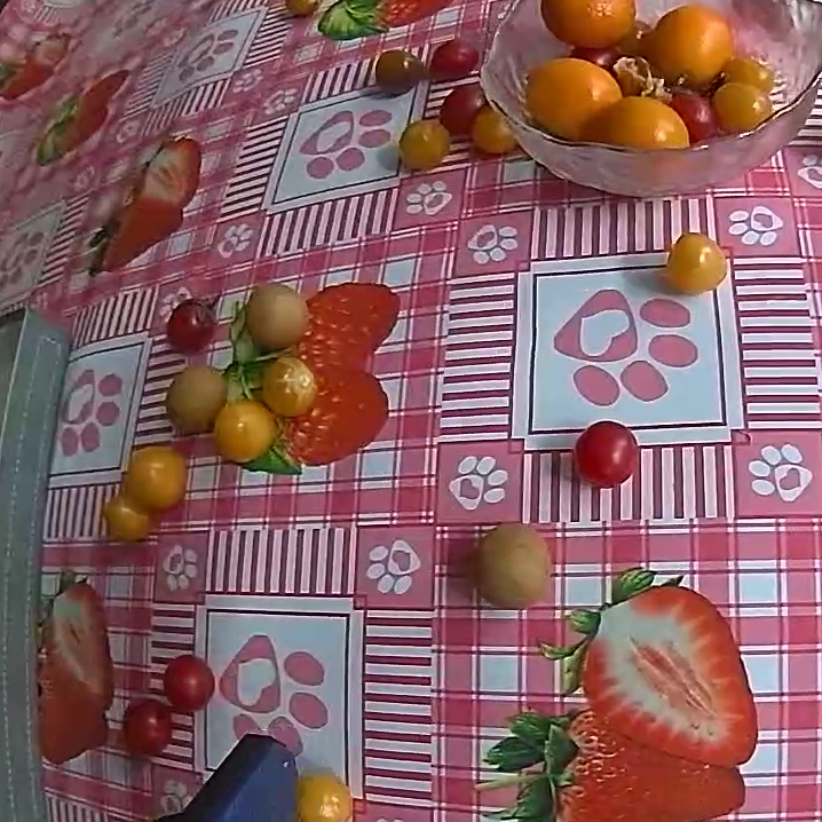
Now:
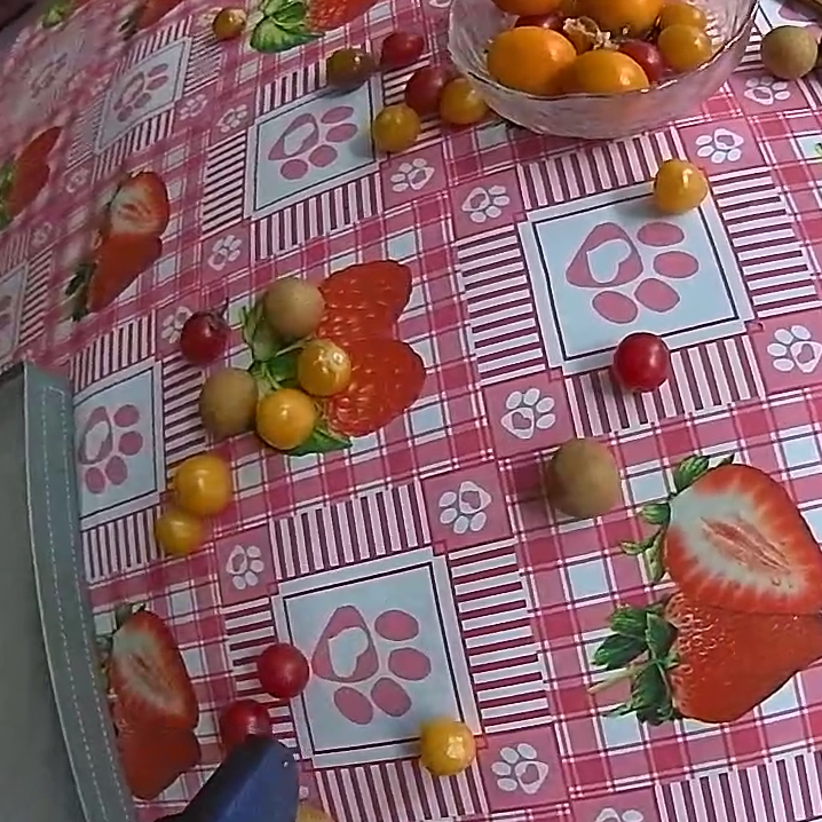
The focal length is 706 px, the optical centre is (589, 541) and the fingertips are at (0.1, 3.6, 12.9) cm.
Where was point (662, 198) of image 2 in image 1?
[675, 273]
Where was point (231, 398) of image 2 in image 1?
[196, 397]
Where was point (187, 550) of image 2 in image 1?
[132, 536]
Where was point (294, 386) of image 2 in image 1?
[259, 399]
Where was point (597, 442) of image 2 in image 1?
[538, 531]
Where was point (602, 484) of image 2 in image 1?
[524, 580]
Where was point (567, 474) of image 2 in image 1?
[488, 561]
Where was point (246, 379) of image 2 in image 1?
[218, 380]
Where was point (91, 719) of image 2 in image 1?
[16, 674]
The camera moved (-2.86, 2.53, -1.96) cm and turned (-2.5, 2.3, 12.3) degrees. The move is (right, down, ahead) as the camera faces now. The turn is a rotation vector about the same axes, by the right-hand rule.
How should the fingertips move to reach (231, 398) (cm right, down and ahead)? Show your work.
In image 1: (196, 397)
Lens distortion: too large to triangulate
Estimated depth ≈ 24.8 cm
Right of the camera ≈ -14.0 cm
Down from the camera ≈ -5.6 cm
From the fingertips = (right, down, depth) − fingertips = (-14.0, -5.6, 24.8) − (0.1, 3.6, 12.9) = (-14.1, -9.2, 11.9) cm
Would closing now pinch that exact spot? no
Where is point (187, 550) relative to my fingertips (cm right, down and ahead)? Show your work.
In image 1: (132, 536)
Lens distortion: too large to triangulate
Estimated depth ≈ 25.6 cm
Right of the camera ≈ -16.5 cm
Down from the camera ≈ 0.4 cm
From the fingertips = (right, down, depth) − fingertips = (-16.5, 0.4, 25.6) − (0.1, 3.6, 12.9) = (-16.6, -3.2, 12.7) cm
Would closing now pinch that exact spot? no
